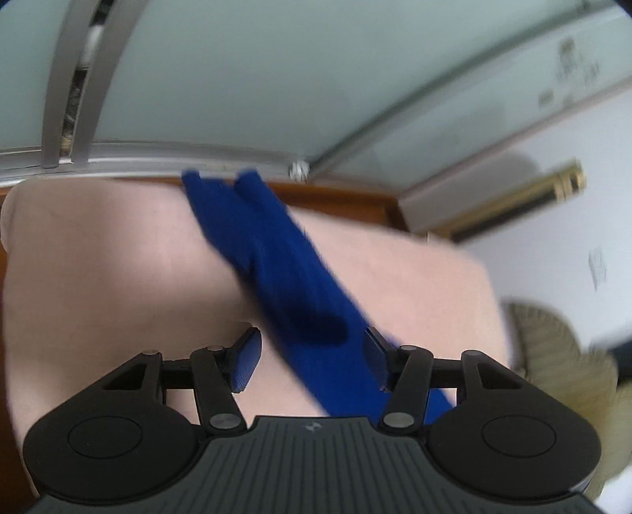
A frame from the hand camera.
Judging by eye, the spot at pixel (124, 59) is 29.8cm from the camera.
The range from the camera to the spot at pixel (396, 97) is 65.6cm.
The estimated depth of the spot at pixel (458, 208) from the camera is 135.8cm.
